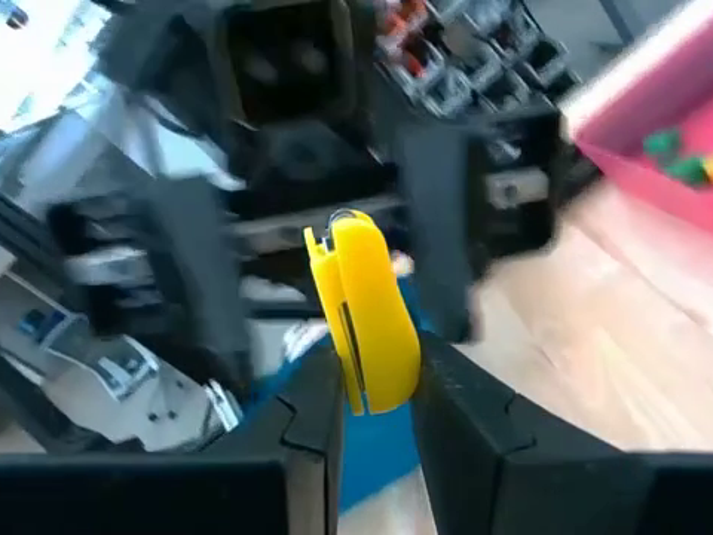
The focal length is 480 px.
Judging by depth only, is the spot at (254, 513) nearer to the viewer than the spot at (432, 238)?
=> yep
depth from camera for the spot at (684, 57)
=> 45.6 centimetres
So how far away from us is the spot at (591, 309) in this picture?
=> 40.8 centimetres
